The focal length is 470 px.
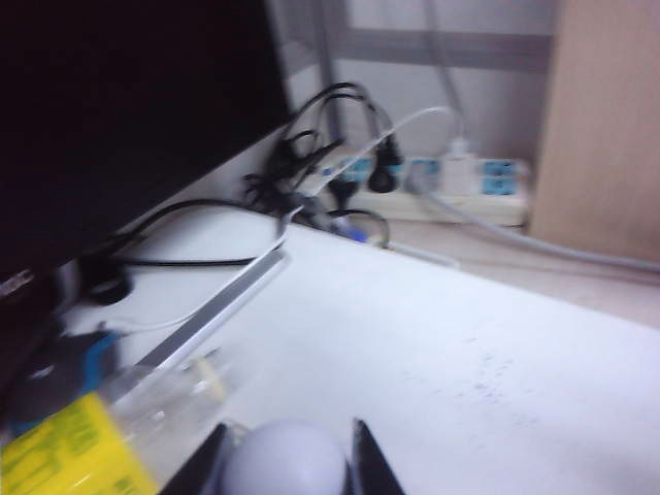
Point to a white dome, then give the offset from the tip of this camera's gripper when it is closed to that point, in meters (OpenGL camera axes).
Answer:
[284,465], offset (-0.001, -0.002, 0.008)

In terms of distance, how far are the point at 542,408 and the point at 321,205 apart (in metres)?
0.29

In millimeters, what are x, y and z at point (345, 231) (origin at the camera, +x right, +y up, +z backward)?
(7, 17, -463)

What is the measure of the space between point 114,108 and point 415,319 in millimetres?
245

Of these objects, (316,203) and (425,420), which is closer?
(425,420)

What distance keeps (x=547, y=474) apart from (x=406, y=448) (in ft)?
0.24

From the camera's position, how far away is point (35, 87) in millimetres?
256

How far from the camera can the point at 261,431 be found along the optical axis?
0.308 ft

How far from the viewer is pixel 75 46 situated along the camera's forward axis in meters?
0.27

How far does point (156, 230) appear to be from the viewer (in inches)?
18.56

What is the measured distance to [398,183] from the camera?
53.7 centimetres

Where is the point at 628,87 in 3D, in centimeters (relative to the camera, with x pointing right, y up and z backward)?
(22.4, 12.5, -36.4)

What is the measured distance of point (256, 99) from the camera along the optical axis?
0.40 m

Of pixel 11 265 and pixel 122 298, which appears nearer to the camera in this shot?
pixel 11 265

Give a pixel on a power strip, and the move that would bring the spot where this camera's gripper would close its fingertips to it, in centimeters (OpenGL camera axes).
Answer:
[485,210], offset (16.5, 7.8, -40.3)

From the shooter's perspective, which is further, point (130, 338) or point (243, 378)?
point (130, 338)

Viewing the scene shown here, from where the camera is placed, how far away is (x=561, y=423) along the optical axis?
0.27 meters

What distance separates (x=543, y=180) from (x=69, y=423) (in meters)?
0.41

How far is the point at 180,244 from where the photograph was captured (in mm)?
447
